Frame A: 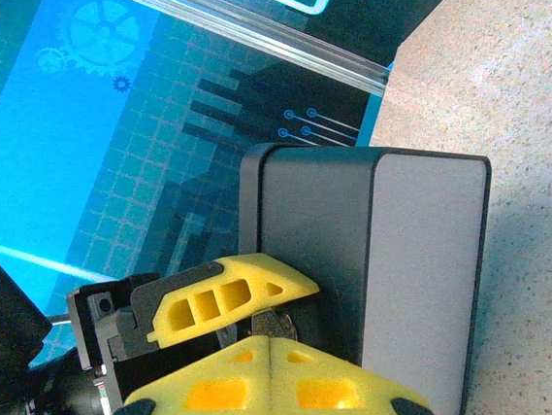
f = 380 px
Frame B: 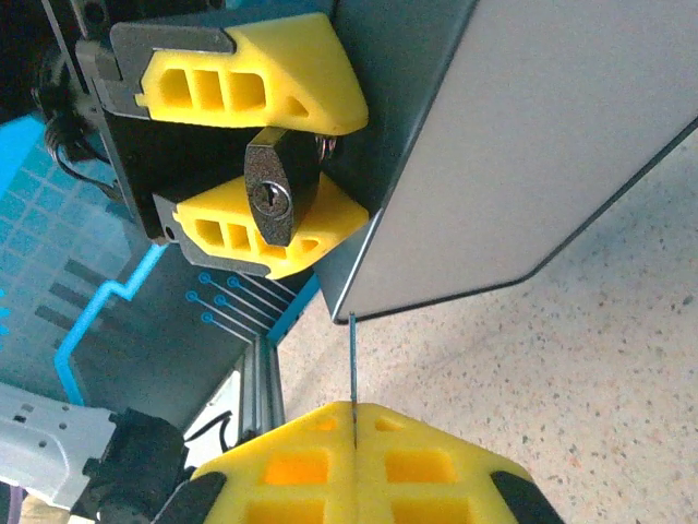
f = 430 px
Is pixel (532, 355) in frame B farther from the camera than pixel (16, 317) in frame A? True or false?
true

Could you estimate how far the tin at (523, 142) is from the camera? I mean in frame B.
around 13cm

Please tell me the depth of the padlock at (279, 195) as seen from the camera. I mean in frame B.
around 12cm

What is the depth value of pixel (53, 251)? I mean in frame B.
around 61cm

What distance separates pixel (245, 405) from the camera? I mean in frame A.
around 6cm

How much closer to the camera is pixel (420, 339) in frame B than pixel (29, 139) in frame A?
27cm

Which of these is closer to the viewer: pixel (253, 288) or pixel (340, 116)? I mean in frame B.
pixel (340, 116)

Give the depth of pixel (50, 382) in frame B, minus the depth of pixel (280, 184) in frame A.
50cm

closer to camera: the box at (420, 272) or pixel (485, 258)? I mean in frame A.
the box at (420, 272)

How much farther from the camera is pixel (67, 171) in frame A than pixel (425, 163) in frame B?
51cm

